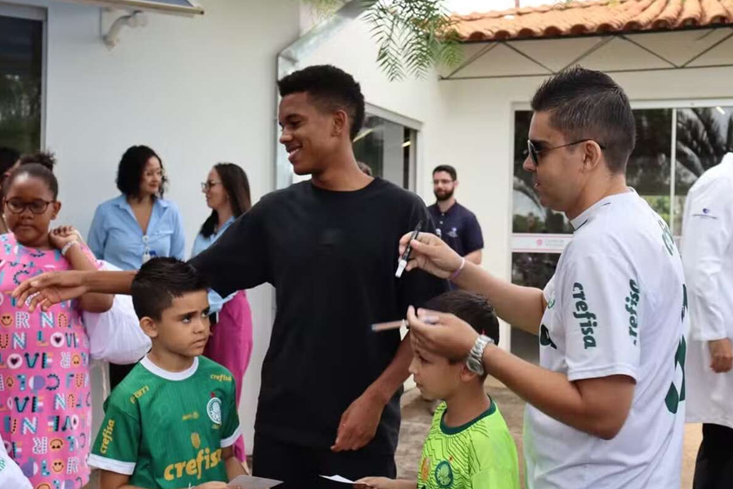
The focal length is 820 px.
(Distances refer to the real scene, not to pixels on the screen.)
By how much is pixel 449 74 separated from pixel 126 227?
538 cm

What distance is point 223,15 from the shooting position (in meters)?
5.47

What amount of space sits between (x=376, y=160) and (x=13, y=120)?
13.8ft

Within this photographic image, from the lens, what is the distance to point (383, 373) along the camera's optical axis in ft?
7.73

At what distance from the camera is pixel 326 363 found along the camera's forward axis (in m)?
2.41

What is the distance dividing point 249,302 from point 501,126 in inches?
199

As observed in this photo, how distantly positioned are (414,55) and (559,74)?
1.44 feet

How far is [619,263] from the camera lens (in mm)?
1665

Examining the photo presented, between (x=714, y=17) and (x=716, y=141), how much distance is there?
1.49 meters

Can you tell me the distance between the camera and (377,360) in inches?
94.6

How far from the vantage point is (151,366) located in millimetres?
2499

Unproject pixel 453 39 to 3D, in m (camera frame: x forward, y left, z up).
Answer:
(2.26, -0.24, 0.56)

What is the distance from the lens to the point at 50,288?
2.60 m

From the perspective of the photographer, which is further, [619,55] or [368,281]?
[619,55]

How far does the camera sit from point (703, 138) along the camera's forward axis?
30.7 feet

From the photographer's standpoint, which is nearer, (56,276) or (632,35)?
(56,276)

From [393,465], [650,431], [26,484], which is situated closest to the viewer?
[650,431]

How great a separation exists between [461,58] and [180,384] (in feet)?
4.20

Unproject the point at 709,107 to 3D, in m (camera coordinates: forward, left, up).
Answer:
(9.27, -3.88, 1.54)

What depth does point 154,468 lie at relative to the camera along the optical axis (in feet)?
7.83

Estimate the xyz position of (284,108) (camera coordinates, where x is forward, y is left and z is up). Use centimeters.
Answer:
(256, 25, 42)

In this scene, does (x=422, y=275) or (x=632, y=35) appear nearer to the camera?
(x=422, y=275)

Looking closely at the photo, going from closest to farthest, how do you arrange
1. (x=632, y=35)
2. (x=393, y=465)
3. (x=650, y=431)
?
(x=650, y=431) < (x=393, y=465) < (x=632, y=35)
